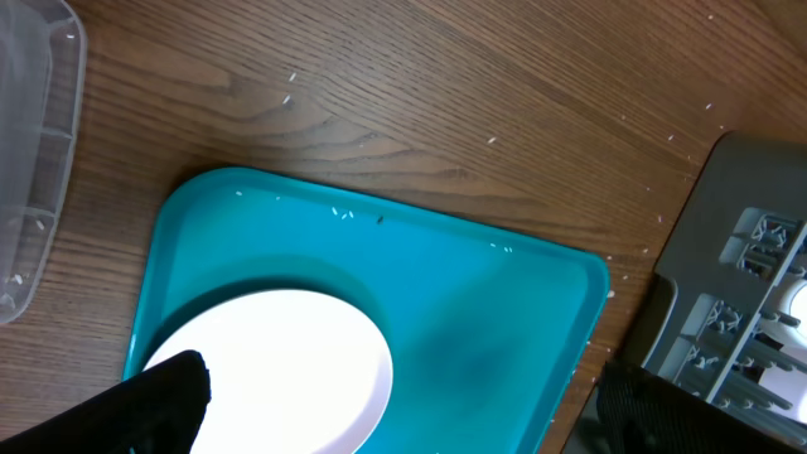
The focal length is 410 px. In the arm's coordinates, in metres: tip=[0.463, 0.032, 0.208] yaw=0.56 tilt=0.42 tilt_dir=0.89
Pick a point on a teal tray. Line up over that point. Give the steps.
Teal tray: pixel (481, 296)
Where the gripper would land: (285, 189)
Gap right in the image ≈ 0.165 m
Gap up in the image ≈ -0.115 m
Image right, in the arm's axes = (cos(yaw), sin(yaw)) = (cos(0.56), sin(0.56)) = (0.847, 0.531)
Image up, in the arm's axes = (-sin(yaw), cos(yaw)) = (-0.531, 0.847)
Move = gap right * image right + gap up * image up = 0.165 * (0.847, 0.531) + (-0.115) * (-0.531, 0.847) = (0.201, -0.010) m
Goal = tip + move = (0.463, 0.032) + (0.201, -0.010) = (0.664, 0.022) m
Distance to move = sqrt(0.201^2 + (-0.010)^2) = 0.201 m
Already lined up (within 0.02 m)? 0.201 >= 0.02, so no
